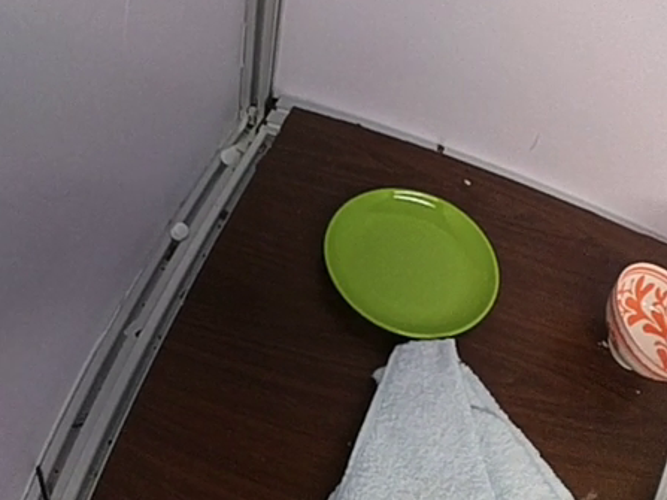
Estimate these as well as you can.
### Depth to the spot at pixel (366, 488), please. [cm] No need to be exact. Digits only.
29

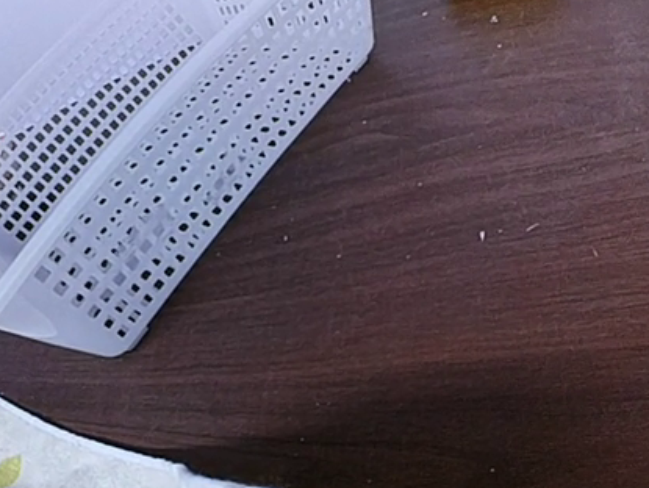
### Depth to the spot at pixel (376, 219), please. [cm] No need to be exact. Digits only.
27

